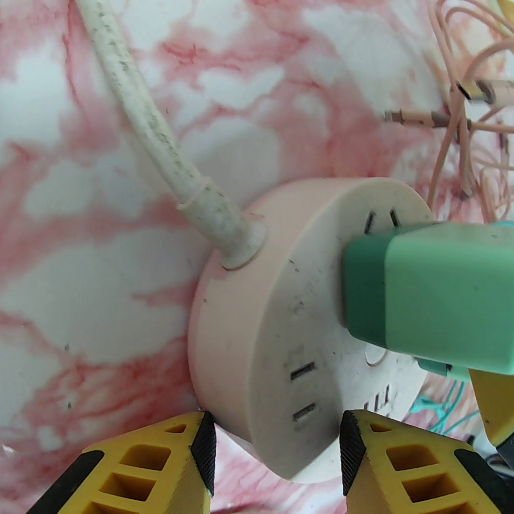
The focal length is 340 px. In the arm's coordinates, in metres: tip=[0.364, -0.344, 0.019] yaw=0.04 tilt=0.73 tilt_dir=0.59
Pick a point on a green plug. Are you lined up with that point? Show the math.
Green plug: at (441, 301)
Going straight down, the gripper lands at: (258, 414)
Error right in the image: about 0.018 m
Error up in the image: about 0.039 m
Image right, in the arm's axes = (cos(yaw), sin(yaw)) = (cos(0.04), sin(0.04)) = (0.999, 0.040)
Image up, in the arm's axes = (-sin(yaw), cos(yaw)) = (-0.040, 0.999)
Move = error right * image right + error up * image up = 0.018 * (0.999, 0.040) + 0.039 * (-0.040, 0.999) = (0.016, 0.040) m
Target = tip + move = (0.364, -0.344) + (0.016, 0.040) = (0.380, -0.304) m
Length of the move = sqrt(0.016^2 + 0.040^2) = 0.043 m
Lined up (within 0.02 m)? 0.043 >= 0.02, so no
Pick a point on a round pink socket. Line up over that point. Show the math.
Round pink socket: at (245, 322)
Going straight down, the gripper lands at: (258, 414)
Error right in the image: about -0.012 m
Error up in the image: about 0.033 m
Image right, in the arm's axes = (cos(yaw), sin(yaw)) = (cos(0.04), sin(0.04)) = (0.999, 0.040)
Image up, in the arm's axes = (-sin(yaw), cos(yaw)) = (-0.040, 0.999)
Move = error right * image right + error up * image up = -0.012 * (0.999, 0.040) + 0.033 * (-0.040, 0.999) = (-0.013, 0.032) m
Target = tip + move = (0.364, -0.344) + (-0.013, 0.032) = (0.351, -0.312) m
Length of the move = sqrt((-0.013)^2 + 0.032^2) = 0.035 m
Lined up before moving (within 0.02 m)? 0.035 >= 0.02, so no
